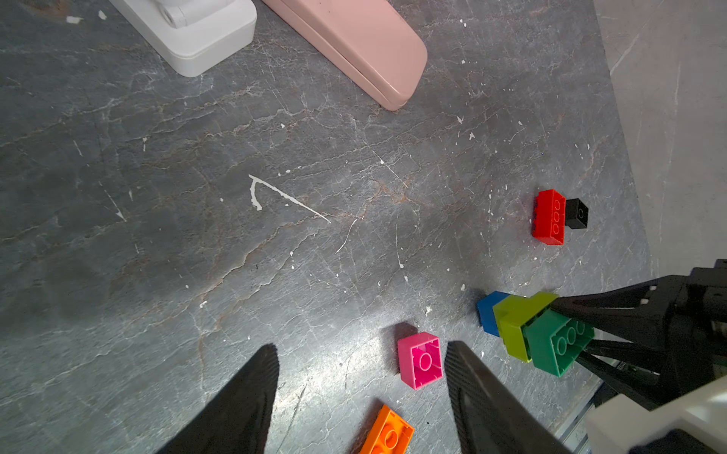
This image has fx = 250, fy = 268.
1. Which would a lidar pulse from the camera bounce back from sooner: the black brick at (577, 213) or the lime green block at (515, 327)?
The lime green block.
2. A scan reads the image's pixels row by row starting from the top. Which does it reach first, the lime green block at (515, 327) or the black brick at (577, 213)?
The black brick.
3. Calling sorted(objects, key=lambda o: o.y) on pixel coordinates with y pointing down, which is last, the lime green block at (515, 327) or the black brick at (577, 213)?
The lime green block.
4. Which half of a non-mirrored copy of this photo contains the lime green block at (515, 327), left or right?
Right.
